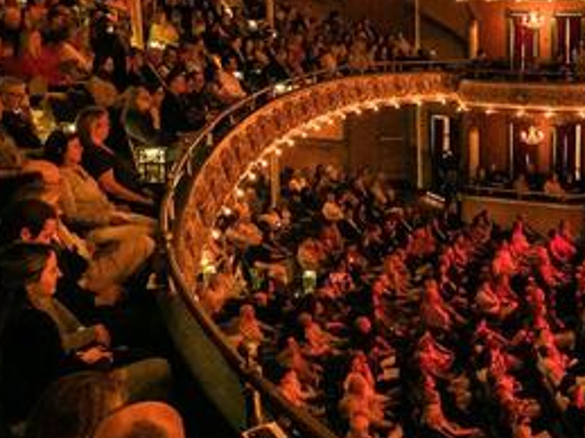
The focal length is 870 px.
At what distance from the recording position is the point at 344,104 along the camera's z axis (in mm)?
20448

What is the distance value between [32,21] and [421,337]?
19.7 ft

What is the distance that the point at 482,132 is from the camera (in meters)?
26.1

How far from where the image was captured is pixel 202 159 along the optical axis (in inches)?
441

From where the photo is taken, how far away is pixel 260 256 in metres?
15.6

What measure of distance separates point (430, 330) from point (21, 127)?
6.22 meters

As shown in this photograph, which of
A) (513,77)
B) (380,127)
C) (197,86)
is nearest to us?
(197,86)

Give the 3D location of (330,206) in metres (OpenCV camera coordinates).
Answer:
(0.78, -0.24, 17.05)

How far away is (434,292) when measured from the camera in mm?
12553

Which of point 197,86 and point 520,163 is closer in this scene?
point 197,86

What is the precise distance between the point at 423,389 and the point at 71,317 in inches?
198

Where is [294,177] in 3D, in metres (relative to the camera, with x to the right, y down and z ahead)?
(0.12, -0.97, 20.59)

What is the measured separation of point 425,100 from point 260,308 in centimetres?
1553

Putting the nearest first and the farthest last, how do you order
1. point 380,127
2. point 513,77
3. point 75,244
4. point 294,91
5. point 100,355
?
point 100,355
point 75,244
point 294,91
point 513,77
point 380,127

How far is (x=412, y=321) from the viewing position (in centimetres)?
1316

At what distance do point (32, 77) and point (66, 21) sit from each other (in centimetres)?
104

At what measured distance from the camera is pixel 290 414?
11.4 ft

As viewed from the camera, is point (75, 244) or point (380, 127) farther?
point (380, 127)

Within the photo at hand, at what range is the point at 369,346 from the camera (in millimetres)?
10937

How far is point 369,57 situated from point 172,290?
62.0 feet

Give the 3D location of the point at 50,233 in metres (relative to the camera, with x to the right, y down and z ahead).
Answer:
(-1.27, 0.08, 5.14)

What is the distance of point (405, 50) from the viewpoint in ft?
85.9
